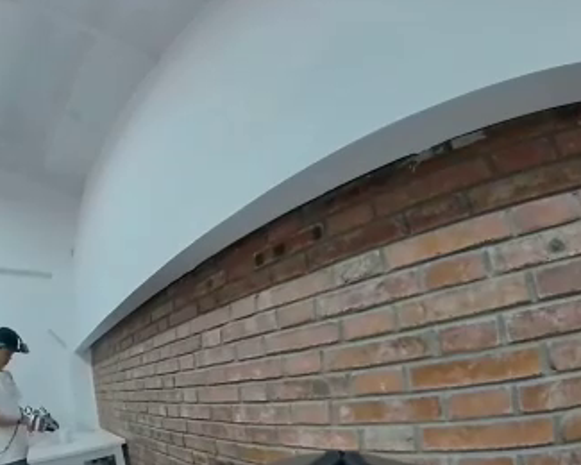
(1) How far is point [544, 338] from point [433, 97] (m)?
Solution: 0.419 metres
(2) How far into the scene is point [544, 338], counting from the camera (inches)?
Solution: 11.2 inches
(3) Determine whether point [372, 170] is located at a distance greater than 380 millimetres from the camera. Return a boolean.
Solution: true
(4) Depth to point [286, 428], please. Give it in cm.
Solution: 53.8 centimetres
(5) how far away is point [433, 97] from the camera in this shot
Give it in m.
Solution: 0.394 metres
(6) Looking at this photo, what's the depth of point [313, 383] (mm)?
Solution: 529 millimetres
